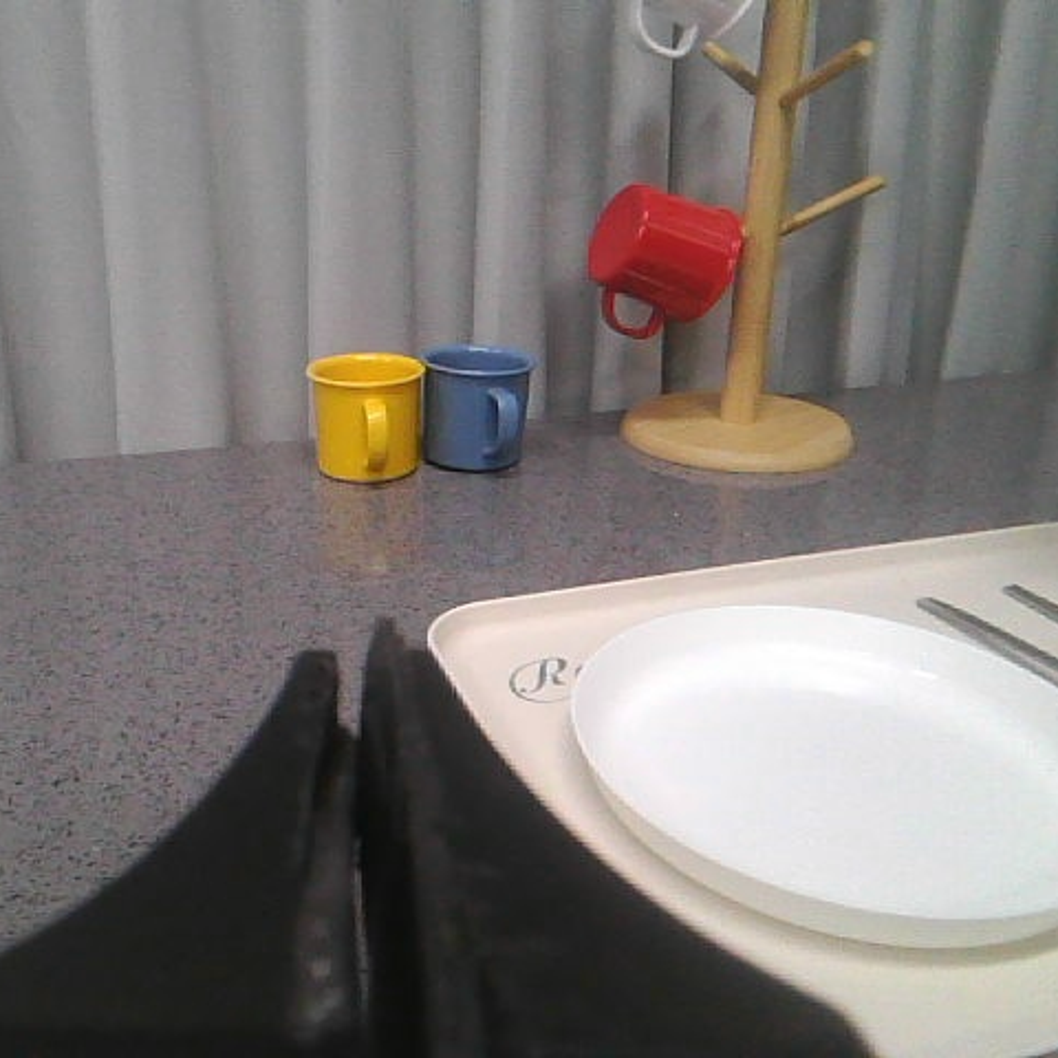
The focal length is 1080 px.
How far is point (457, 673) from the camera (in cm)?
46.4
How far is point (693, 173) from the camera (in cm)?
81.6
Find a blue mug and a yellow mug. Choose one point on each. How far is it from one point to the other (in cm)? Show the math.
Blue mug: at (479, 384), depth ~ 68.4 cm
Yellow mug: at (364, 391), depth ~ 66.5 cm
Difference across the image ~ 7.3 cm
Depth difference = 68.4 - 66.5 = 1.9 cm
Straight-line distance = sqrt(difference across the image**2 + depth difference**2) = sqrt(7.3**2 + 1.9**2) = 7.5 cm
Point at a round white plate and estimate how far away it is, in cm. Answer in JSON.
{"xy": [860, 776], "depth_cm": 39.1}
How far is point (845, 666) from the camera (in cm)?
45.4
